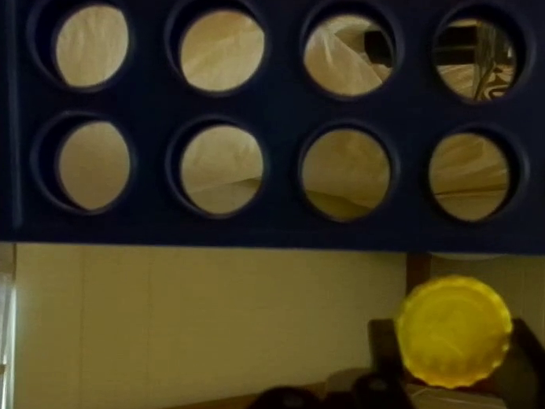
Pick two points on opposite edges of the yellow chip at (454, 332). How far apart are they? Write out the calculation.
True size ≈ 3.1 cm
Endpoints: (447, 277), (462, 386)
Size in pixels = √((462 − 447)² + (386 − 277)²) = 110 px
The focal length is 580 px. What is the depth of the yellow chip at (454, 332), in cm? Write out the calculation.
Distance from the camera = focal length × true size ÷ size in pixels = 580 × 3.1 ÷ 110 = 16.3 cm
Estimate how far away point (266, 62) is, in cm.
14.8
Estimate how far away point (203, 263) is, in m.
1.49
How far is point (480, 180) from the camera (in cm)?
136.6
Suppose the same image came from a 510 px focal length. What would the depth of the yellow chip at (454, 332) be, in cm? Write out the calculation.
Distance from the camera = focal length × true size ÷ size in pixels = 510 × 3.1 ÷ 110 = 14.4 cm
